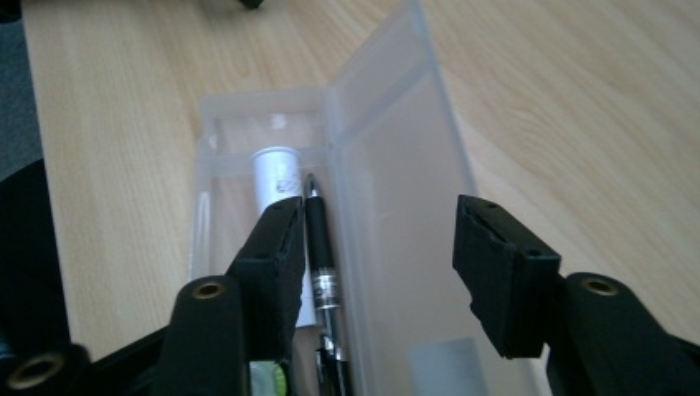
Please report the distance between the lens and the point at (499, 61). Tell me briefly.
249 mm, roughly.
Depth of the point at (682, 48) from the viewer? Answer in a sentence.
Its depth is about 260 mm.
Now find how far the point at (61, 325) is from the point at (104, 43). Answer in a sentence.
I get 185 mm.
The point at (329, 297) and the point at (61, 325): how much farther off is the second one? Tell me briefly.
Around 45 mm deeper.
In terms of distance from the camera, does the point at (30, 150) exceed the point at (172, 53)? Answer yes or no.
yes
Give me the direct distance from the point at (499, 61) to the point at (329, 297). Tell me briefly.
Close to 200 mm.
depth from camera for the point at (104, 43)
Tell me briefly.
242 mm or so.
I'm wondering how far the point at (682, 48) is from the point at (172, 53). Tell me briefly.
Just about 364 mm.
